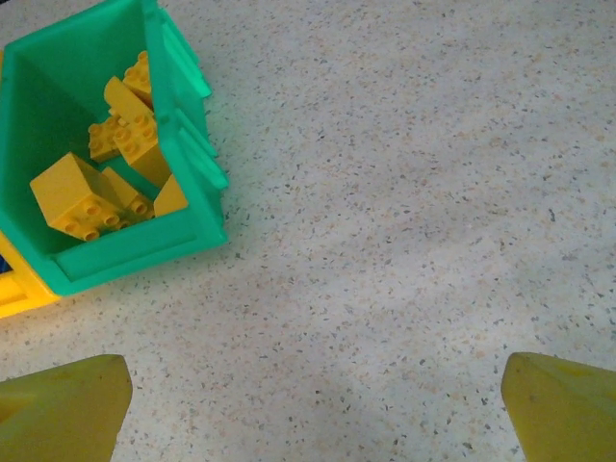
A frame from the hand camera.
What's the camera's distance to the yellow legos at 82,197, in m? 0.217m
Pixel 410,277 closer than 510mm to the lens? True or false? true
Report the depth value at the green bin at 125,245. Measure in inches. 9.0in
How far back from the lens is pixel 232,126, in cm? 29.3cm
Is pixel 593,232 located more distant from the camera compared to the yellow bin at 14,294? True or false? false
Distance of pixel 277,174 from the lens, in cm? 26.8cm
